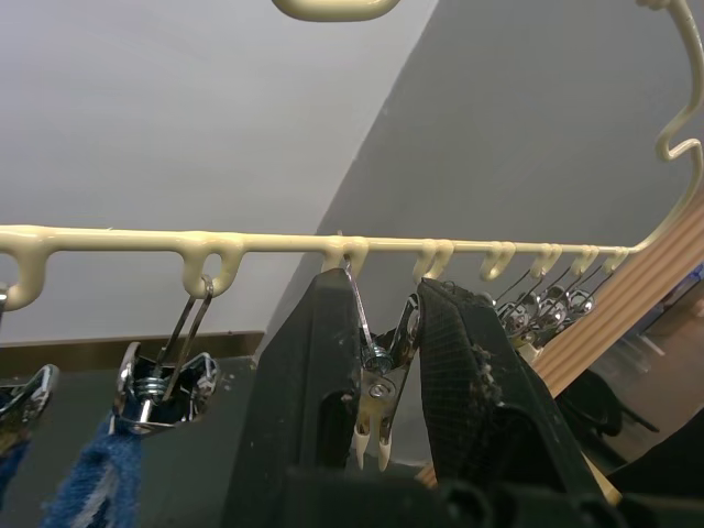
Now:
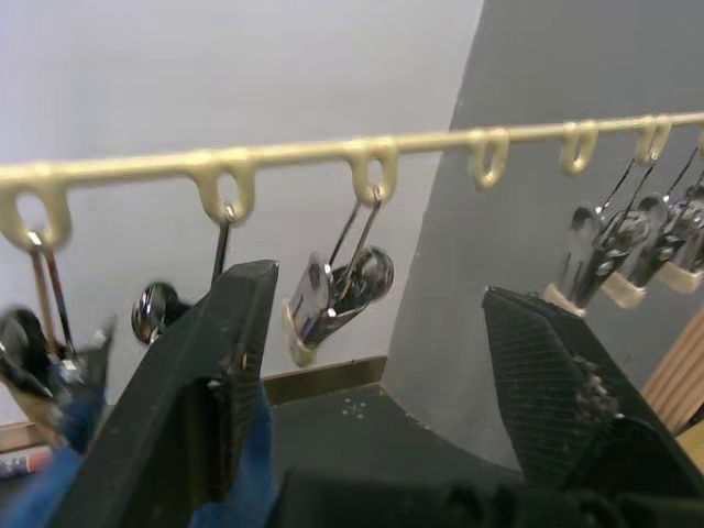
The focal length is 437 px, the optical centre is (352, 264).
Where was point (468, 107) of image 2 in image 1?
[390, 113]
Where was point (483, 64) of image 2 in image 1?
[412, 77]
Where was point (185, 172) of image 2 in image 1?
moved
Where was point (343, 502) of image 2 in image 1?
on the gripper
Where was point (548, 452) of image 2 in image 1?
on the gripper
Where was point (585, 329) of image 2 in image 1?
on the gripper
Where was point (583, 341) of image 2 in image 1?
on the gripper
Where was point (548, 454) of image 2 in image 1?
on the gripper
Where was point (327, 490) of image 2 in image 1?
on the gripper
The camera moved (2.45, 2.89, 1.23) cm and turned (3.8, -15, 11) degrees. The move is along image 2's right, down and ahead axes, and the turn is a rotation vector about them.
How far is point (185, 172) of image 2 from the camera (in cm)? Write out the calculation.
In image 1: it moved, so can't triangulate
Depth ≈ 11.2 cm
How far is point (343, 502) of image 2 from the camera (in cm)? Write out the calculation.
In image 1: it moves with the camera, so can't triangulate
Depth ≈ 5.1 cm
